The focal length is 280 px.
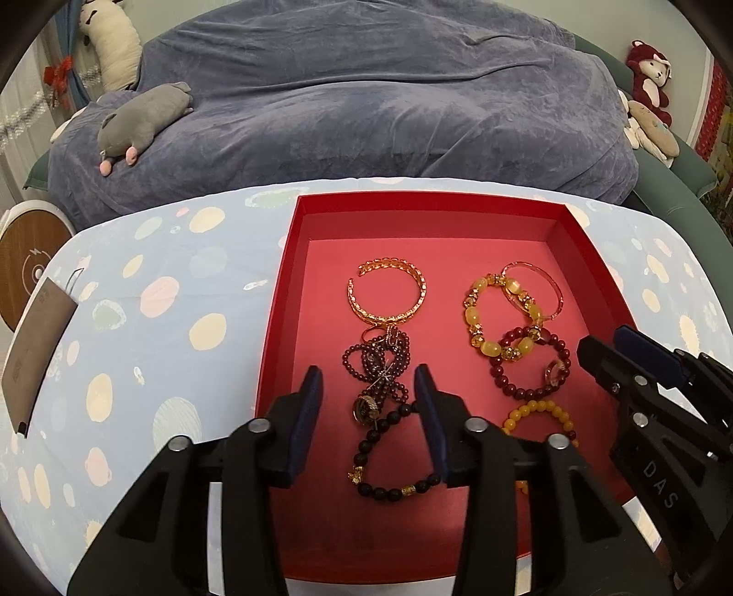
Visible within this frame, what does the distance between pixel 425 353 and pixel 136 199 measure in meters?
0.93

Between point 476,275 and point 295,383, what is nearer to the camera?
point 295,383

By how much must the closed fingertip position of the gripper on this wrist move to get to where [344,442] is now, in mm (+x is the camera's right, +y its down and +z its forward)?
(-13, 48, 17)

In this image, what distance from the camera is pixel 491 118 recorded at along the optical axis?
616mm

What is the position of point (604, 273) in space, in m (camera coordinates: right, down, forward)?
(0.186, -0.019, 0.162)

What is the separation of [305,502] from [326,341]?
10.5cm

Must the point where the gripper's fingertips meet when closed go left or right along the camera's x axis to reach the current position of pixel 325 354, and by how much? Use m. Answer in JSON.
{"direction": "left", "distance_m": 0.027}

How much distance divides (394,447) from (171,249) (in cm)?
28.4

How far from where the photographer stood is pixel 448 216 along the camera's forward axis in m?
0.22

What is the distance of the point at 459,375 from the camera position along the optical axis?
0.17 meters

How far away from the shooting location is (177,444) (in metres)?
0.06

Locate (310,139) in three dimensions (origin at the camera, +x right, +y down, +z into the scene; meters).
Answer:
(-0.138, -0.388, 0.605)

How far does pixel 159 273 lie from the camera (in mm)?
228

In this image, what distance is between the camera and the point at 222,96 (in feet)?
2.61

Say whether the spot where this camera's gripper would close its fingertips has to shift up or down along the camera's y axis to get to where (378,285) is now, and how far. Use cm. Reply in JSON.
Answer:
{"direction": "up", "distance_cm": 4.4}

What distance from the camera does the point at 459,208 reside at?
0.22 m

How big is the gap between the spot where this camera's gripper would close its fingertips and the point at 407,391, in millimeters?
46

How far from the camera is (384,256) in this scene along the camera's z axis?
0.23m

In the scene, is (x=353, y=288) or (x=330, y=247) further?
(x=330, y=247)

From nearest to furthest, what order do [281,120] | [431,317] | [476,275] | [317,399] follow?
[317,399] → [431,317] → [476,275] → [281,120]

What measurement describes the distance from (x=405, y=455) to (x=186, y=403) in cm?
15.0

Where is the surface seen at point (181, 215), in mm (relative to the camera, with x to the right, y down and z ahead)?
(-230, -102, 283)

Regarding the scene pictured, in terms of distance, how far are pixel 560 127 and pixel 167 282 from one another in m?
1.04

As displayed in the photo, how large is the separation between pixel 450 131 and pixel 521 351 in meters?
0.65

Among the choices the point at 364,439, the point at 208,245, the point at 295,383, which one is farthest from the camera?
the point at 208,245

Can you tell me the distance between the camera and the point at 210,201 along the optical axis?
0.29 meters

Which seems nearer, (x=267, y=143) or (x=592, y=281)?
(x=592, y=281)
